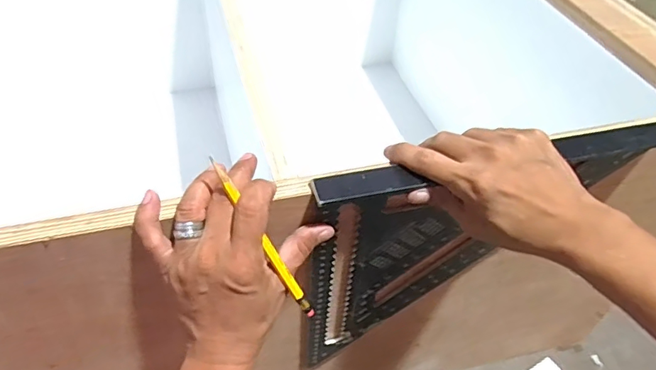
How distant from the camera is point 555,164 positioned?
371 millimetres

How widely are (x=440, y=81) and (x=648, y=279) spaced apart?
0.82m

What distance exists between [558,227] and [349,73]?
0.90 meters

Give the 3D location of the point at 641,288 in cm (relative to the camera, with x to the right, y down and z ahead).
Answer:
(19.9, 6.6, 33.8)

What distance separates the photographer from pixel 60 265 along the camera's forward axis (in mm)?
349

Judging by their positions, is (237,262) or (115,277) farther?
(115,277)

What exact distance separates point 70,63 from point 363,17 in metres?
0.63

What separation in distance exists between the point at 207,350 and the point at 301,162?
76.0 centimetres

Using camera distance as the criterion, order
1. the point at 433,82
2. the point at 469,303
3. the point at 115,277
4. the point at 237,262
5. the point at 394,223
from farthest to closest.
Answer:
the point at 433,82 > the point at 469,303 > the point at 394,223 > the point at 115,277 > the point at 237,262

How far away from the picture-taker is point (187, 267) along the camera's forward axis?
0.34m

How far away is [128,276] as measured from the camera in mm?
382

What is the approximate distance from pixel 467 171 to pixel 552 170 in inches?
2.42

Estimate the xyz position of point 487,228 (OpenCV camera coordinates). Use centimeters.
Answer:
(11.5, 3.1, 37.3)

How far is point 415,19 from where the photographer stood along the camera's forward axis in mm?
1097

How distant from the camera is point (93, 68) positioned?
3.239ft

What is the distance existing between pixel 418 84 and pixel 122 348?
903 mm

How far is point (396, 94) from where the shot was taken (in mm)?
1156

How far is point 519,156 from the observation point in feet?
1.19

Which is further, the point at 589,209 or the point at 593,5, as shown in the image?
the point at 593,5

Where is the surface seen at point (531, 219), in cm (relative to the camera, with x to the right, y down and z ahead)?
(14.0, 2.3, 35.9)

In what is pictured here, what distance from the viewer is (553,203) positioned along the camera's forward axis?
360 mm

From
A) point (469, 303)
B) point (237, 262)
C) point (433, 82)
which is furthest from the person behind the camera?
point (433, 82)

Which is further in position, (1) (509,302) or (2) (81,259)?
(1) (509,302)
